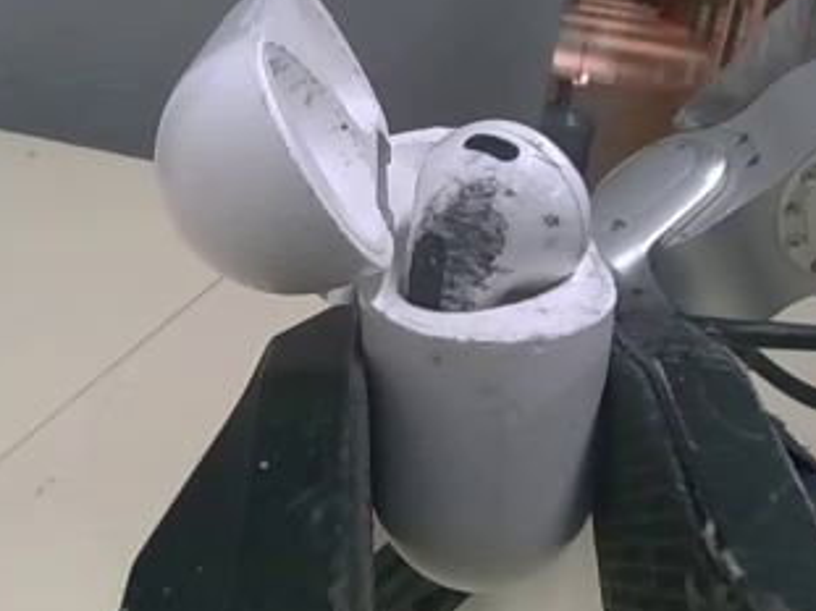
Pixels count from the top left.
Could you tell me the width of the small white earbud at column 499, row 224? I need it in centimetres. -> 1.4
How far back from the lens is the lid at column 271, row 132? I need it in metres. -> 0.072
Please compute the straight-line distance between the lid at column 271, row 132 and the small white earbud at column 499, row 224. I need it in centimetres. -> 1.8
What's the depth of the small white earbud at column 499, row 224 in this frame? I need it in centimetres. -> 7.7
